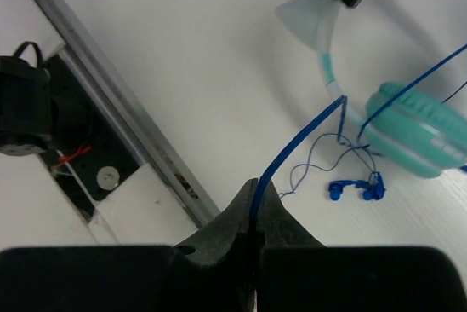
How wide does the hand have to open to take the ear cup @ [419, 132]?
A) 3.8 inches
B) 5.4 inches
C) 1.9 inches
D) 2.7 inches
D
